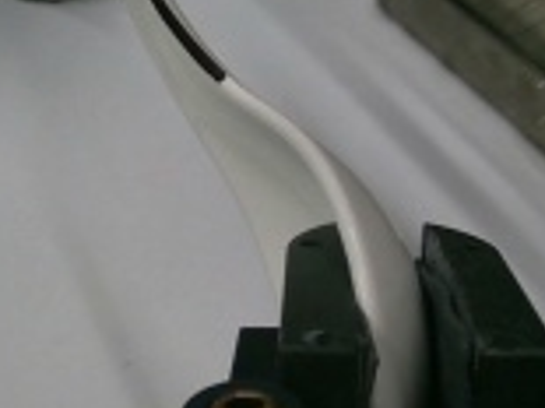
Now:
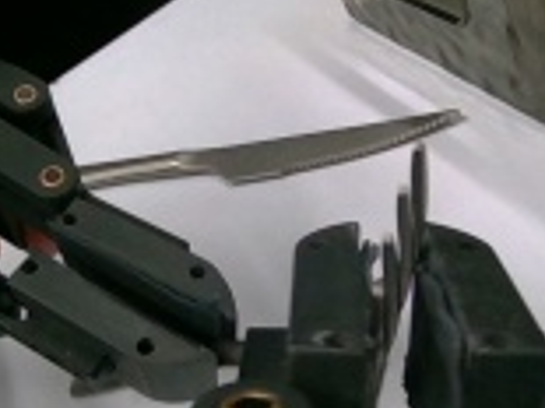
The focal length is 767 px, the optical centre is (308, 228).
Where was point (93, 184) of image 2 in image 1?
out of view
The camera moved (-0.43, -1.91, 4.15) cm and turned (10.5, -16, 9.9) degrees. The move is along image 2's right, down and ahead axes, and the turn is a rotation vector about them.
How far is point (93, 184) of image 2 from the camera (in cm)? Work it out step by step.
In image 1: out of view, so can't triangulate
Depth ≈ 35.7 cm
